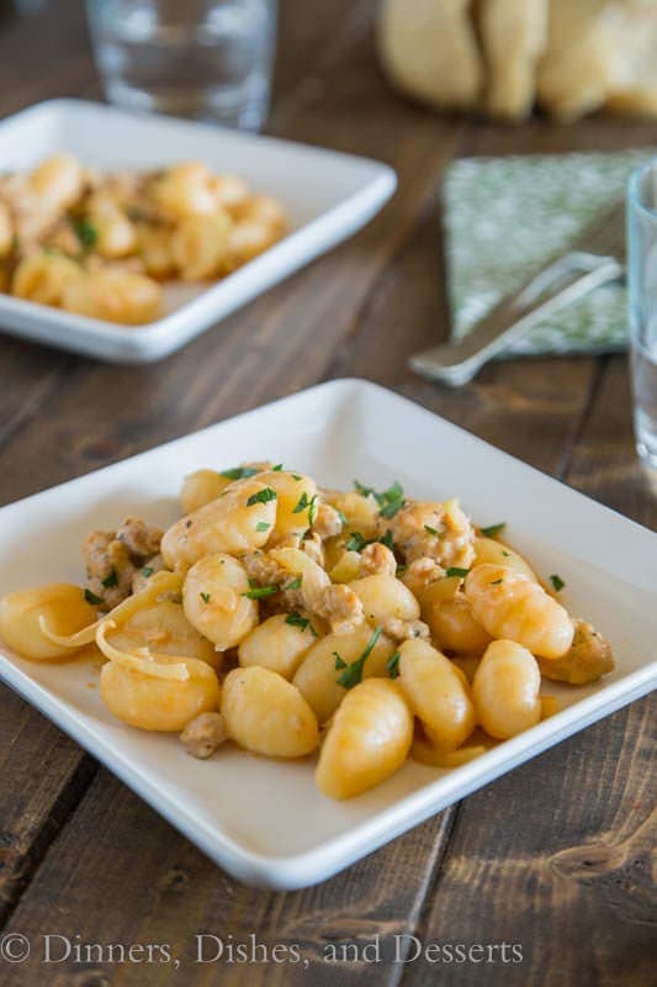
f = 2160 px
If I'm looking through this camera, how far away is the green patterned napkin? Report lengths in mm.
Around 847 millimeters
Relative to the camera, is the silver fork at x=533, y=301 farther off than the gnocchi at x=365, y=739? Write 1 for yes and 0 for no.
1
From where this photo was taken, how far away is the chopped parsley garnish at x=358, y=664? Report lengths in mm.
Around 526 millimeters
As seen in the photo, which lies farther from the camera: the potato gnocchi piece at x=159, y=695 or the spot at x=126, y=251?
The spot at x=126, y=251
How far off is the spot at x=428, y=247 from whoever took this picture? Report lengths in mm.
Around 859 millimeters
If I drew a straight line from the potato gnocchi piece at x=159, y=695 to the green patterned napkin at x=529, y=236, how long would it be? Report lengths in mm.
Around 378 millimeters
